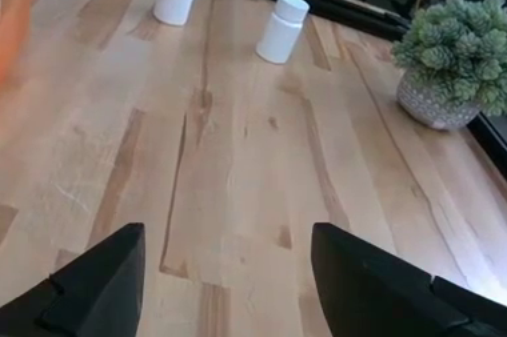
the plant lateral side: Right
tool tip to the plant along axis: 36 cm
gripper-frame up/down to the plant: Up: 1 cm
